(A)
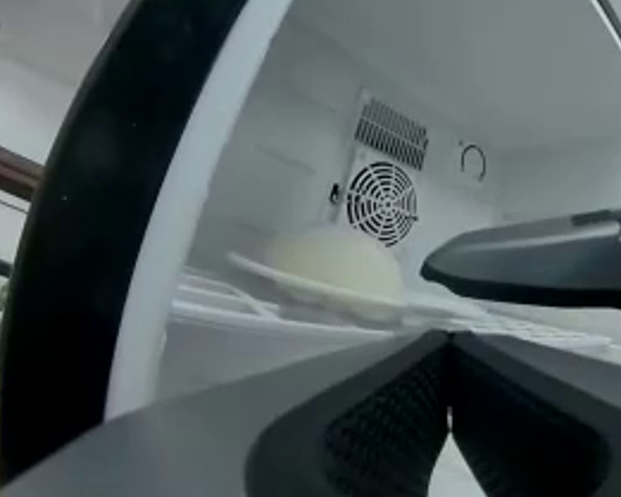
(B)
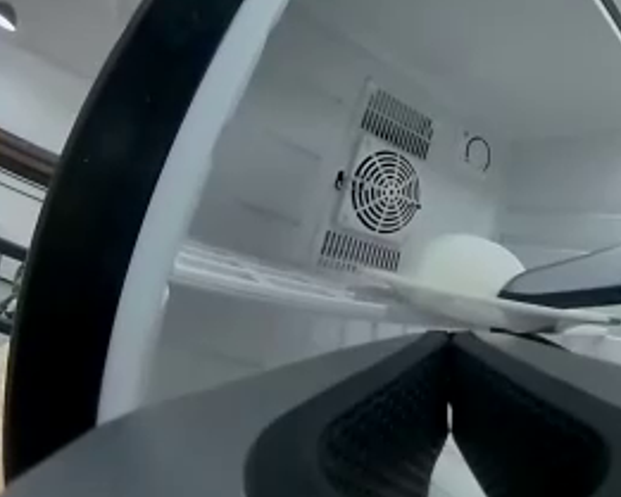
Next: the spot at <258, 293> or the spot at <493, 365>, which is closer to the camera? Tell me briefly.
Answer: It's the spot at <493, 365>.
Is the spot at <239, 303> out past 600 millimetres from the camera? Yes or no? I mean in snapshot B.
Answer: No
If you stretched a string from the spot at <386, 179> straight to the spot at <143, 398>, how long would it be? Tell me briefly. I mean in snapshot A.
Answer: About 291 millimetres apart.
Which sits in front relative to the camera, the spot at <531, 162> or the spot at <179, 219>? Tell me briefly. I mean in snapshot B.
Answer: The spot at <179, 219> is nearer the lens.
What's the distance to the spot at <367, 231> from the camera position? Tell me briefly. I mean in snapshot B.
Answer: Approximately 337 millimetres.
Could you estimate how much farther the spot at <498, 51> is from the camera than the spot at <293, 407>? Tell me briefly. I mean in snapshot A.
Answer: 152 millimetres behind.
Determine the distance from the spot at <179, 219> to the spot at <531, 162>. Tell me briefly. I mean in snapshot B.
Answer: They're about 413 millimetres apart.
